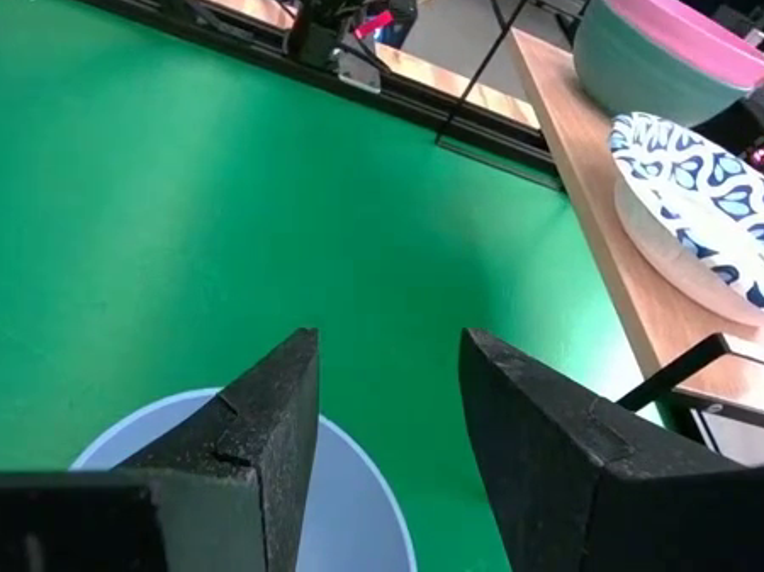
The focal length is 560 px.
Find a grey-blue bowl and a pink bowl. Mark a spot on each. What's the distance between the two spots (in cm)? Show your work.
Grey-blue bowl: at (637, 78), depth: about 41.8 cm
Pink bowl: at (668, 21), depth: about 38.4 cm
Gap across the image: about 3.0 cm
Depth gap = 41.8 - 38.4 = 3.4 cm
Straight-line distance = sqrt(gap across the image^2 + depth gap^2) = sqrt(3.0^2 + 3.4^2) = 4.5 cm
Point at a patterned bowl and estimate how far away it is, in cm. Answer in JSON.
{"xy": [751, 248], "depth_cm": 37.3}
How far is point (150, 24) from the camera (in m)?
0.572
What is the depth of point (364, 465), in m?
0.255
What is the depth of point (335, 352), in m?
0.384
